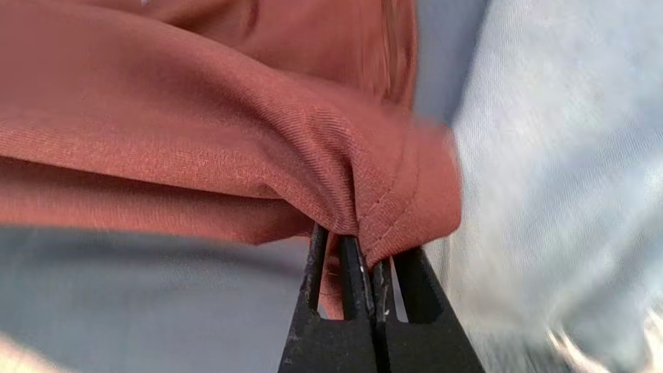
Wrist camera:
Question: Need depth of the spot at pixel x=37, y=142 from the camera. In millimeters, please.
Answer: Close to 173 mm.

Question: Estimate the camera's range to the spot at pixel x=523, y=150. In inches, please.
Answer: Close to 10.0 in.

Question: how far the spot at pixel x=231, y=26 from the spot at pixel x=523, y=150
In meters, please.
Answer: About 0.192 m, straight-line.

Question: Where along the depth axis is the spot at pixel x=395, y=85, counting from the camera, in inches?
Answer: Somewhere near 9.7 in.

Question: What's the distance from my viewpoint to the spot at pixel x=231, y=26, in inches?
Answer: 9.3 in.

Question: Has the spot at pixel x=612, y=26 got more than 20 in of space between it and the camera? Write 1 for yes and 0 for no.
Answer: 0

